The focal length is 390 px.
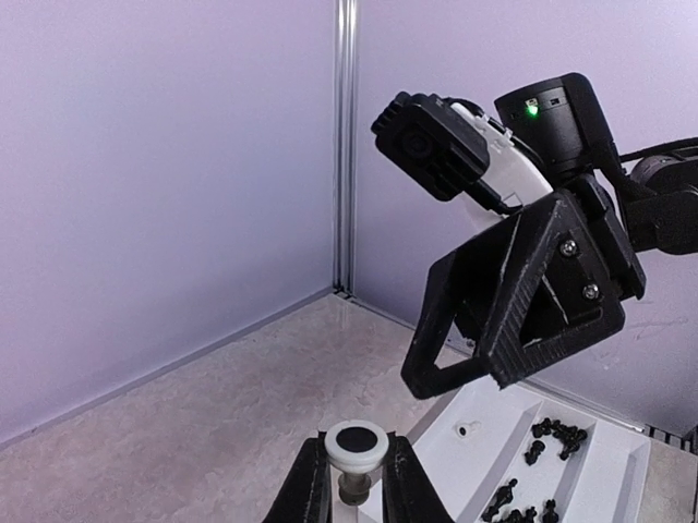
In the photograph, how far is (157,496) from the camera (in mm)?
326

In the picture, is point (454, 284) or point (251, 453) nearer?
point (454, 284)

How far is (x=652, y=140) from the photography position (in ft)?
1.200

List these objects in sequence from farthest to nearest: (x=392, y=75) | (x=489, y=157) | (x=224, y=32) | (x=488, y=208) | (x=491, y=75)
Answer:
(x=392, y=75)
(x=491, y=75)
(x=224, y=32)
(x=488, y=208)
(x=489, y=157)

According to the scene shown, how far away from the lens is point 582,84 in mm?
175

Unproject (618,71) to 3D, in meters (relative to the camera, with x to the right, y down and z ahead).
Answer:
(0.343, -0.244, 0.366)

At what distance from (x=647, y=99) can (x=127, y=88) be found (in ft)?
2.140

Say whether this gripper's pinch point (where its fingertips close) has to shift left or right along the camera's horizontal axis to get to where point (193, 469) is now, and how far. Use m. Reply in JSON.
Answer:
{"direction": "left", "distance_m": 0.179}

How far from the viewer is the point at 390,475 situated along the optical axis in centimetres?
7.3

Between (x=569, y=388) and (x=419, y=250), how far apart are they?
358 millimetres

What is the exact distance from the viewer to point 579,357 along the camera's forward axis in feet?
1.715

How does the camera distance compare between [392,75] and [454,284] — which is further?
[392,75]

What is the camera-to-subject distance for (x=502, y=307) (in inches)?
4.40

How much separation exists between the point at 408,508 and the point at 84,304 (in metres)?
0.521

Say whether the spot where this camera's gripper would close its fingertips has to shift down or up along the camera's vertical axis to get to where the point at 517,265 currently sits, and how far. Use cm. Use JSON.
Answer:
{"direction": "up", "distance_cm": 5.0}

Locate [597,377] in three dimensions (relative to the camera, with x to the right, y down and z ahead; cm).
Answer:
(39.0, 18.3, 50.6)

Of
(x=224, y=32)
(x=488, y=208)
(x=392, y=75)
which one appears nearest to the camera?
(x=488, y=208)

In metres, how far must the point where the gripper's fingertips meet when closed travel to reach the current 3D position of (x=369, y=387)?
0.436

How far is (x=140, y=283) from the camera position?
0.489 meters

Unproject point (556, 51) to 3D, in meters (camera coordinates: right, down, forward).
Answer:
(0.277, -0.282, 0.413)

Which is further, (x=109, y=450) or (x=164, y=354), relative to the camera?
(x=164, y=354)

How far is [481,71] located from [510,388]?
1.478 ft

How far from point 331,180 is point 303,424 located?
445 mm

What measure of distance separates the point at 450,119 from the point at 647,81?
1.359 feet

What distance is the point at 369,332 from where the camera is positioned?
63.4cm

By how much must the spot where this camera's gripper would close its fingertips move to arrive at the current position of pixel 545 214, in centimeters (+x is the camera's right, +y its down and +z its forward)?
(7.2, -6.9, 3.7)

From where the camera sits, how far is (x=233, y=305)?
2.072 ft
